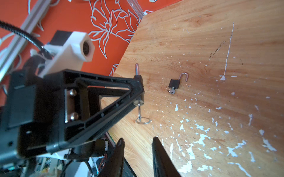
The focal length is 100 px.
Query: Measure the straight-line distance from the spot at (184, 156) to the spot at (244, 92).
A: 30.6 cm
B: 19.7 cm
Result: B
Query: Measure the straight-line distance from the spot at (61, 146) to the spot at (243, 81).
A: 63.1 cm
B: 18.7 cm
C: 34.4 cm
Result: C
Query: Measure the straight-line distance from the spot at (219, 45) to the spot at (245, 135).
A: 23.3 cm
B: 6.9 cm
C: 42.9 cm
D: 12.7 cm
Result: A
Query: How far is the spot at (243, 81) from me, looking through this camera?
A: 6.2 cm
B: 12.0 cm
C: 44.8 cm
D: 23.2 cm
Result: D
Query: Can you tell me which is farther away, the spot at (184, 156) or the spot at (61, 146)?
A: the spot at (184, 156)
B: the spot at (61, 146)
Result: A
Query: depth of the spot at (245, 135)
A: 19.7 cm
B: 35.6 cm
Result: A
